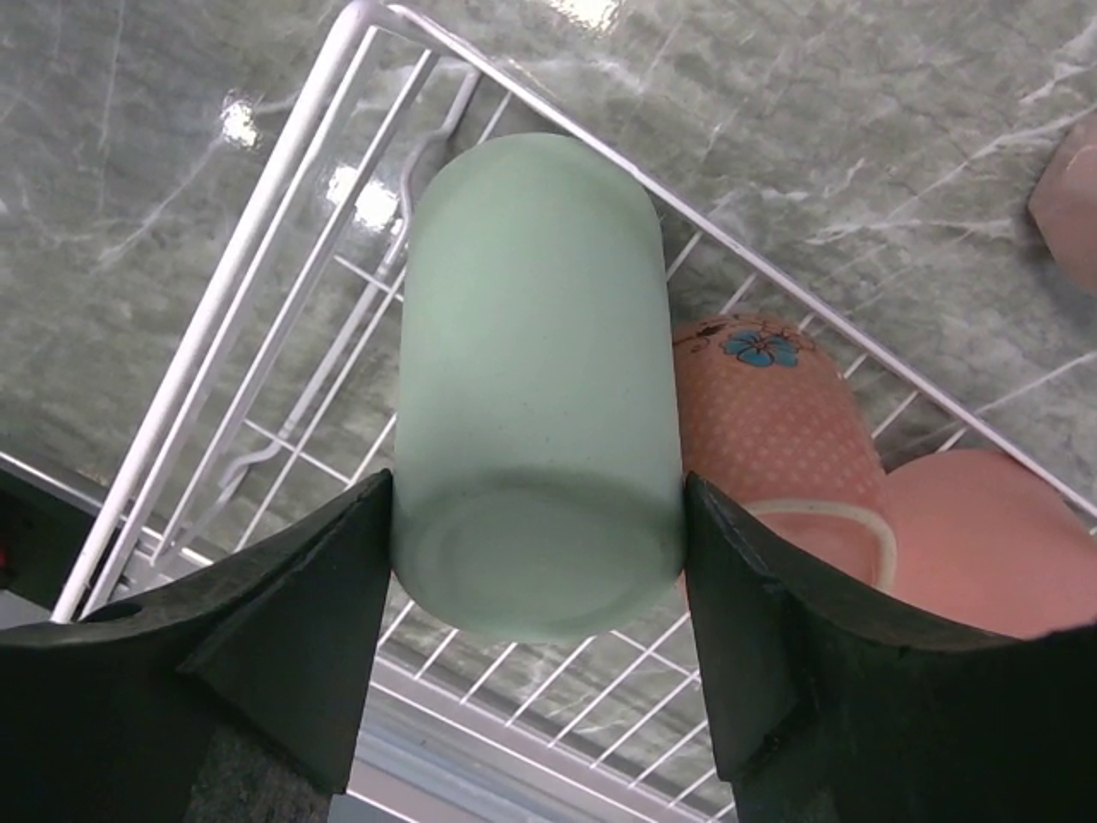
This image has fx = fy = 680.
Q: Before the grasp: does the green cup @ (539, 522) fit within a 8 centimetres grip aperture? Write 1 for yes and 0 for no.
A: 1
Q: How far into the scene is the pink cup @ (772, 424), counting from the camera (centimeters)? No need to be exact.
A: 18 centimetres
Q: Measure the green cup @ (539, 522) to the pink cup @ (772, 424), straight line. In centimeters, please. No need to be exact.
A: 8 centimetres
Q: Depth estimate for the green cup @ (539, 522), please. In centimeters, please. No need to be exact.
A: 13 centimetres
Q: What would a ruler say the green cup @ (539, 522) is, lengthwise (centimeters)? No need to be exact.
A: 12 centimetres
